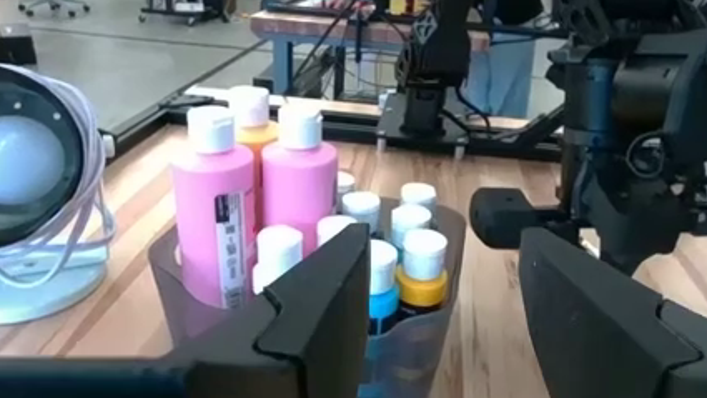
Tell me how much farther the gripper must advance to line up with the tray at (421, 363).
17.1 centimeters
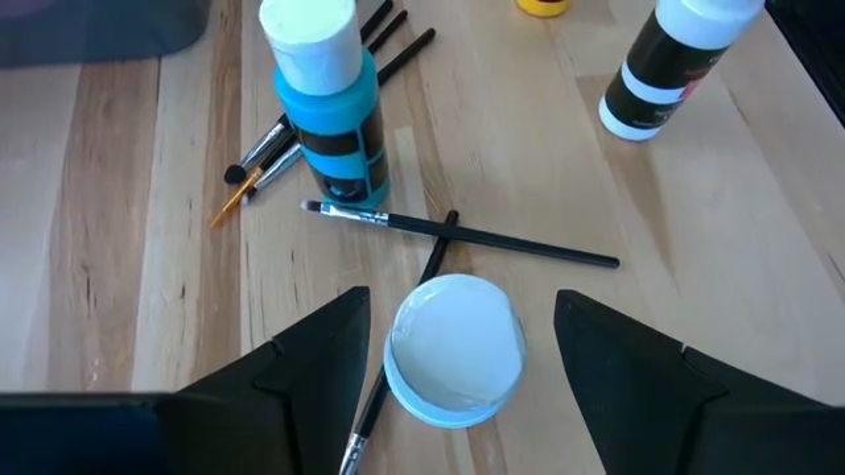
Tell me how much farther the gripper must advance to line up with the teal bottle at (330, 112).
4.4 centimeters
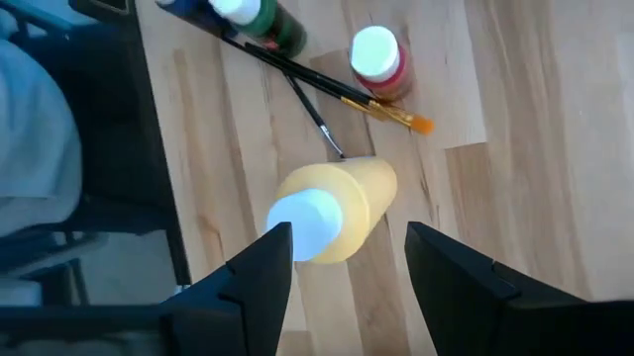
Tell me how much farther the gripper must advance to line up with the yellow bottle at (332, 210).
2.7 centimeters
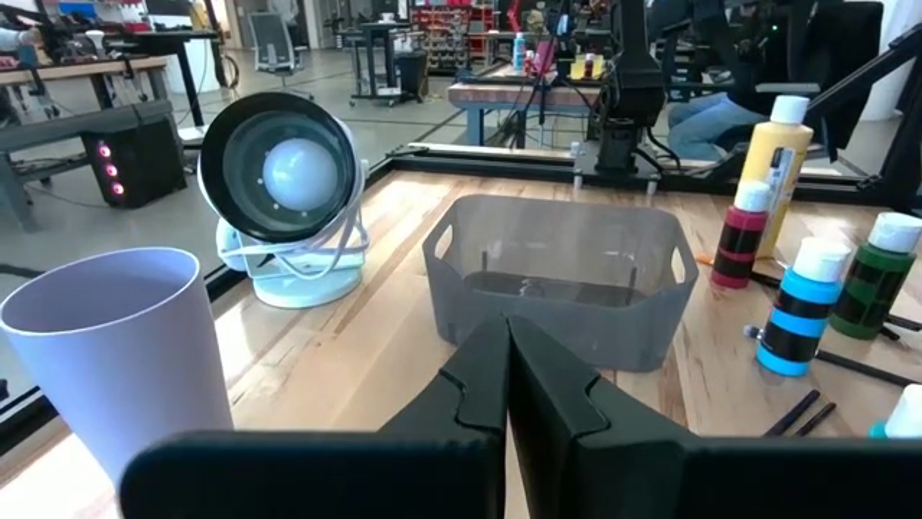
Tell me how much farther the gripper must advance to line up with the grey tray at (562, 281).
33.4 centimeters
